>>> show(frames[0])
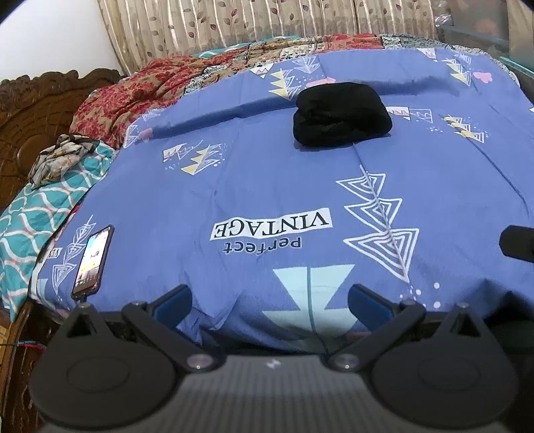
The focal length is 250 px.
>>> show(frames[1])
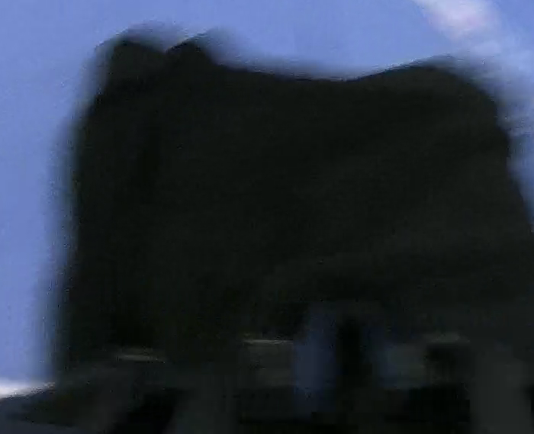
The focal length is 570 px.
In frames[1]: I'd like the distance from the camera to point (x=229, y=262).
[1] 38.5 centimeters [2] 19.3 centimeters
2
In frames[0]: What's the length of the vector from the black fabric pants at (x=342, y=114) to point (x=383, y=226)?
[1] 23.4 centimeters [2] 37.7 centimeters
1
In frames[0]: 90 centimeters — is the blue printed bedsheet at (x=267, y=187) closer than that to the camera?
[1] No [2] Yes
2
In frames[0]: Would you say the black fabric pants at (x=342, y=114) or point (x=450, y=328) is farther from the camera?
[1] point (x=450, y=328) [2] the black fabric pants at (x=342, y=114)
2
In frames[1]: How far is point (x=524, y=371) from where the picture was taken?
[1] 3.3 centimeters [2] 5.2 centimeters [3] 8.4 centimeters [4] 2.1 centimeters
3
